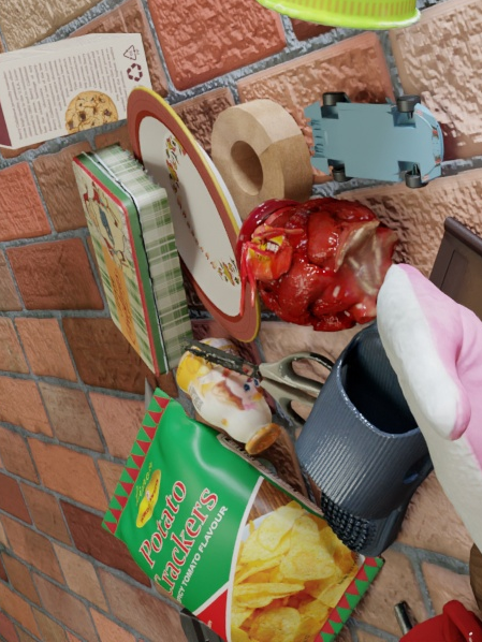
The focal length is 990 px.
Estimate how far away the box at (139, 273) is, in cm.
92.0
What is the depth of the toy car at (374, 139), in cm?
63.3
